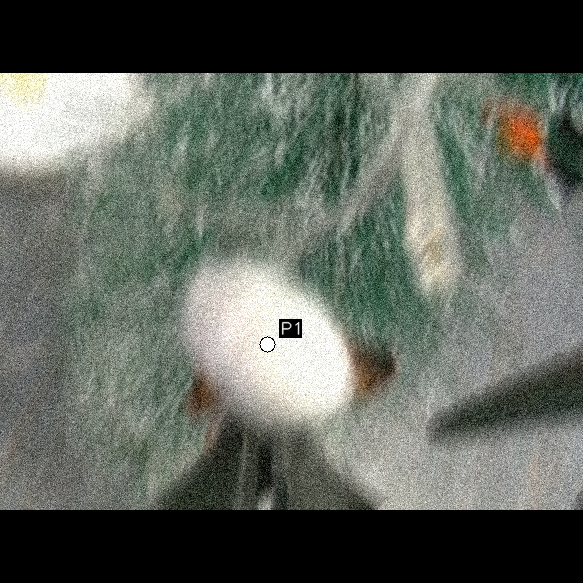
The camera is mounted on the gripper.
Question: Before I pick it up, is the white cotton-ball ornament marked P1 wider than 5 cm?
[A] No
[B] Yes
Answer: A

